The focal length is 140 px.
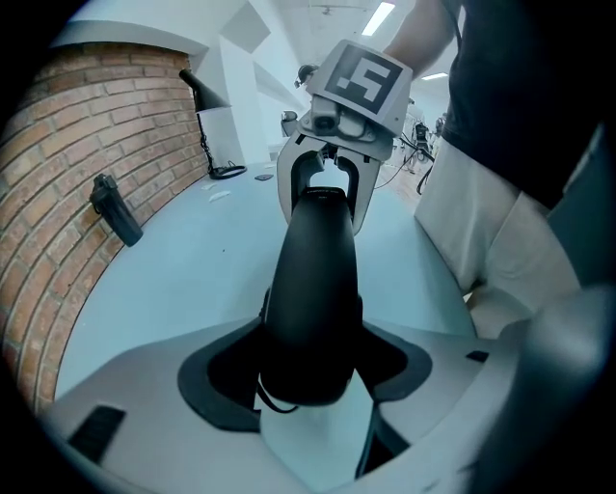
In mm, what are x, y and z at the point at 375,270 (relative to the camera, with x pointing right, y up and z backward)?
(95, -34, -193)

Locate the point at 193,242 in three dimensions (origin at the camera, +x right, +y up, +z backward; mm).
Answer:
(-238, 9, -254)

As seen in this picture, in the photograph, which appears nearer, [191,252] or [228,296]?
[228,296]

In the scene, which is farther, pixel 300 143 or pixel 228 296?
pixel 228 296

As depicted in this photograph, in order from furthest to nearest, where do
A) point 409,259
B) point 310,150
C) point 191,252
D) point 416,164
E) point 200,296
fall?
1. point 416,164
2. point 191,252
3. point 409,259
4. point 200,296
5. point 310,150

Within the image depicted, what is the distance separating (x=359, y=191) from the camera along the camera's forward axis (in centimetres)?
15.0

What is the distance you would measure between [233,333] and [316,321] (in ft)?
0.17

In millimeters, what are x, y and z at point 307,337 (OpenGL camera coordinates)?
(0, -56, -82)

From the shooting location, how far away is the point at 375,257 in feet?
0.69

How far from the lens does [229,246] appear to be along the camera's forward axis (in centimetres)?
24.0

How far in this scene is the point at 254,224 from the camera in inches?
11.11

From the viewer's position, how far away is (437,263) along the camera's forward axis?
0.19 meters

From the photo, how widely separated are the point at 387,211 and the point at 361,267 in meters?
0.18

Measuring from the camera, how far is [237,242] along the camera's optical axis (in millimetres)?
246

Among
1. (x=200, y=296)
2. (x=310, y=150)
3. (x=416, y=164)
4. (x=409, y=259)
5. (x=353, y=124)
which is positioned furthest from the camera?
(x=416, y=164)

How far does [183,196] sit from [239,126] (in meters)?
0.47

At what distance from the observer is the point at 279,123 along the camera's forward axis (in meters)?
1.76

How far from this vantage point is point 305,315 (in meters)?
0.09

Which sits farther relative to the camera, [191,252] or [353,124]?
[191,252]

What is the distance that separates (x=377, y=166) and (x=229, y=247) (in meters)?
0.25

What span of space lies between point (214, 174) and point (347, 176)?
0.57 meters

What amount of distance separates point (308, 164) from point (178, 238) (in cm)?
32.4

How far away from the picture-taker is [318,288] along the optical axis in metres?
0.10
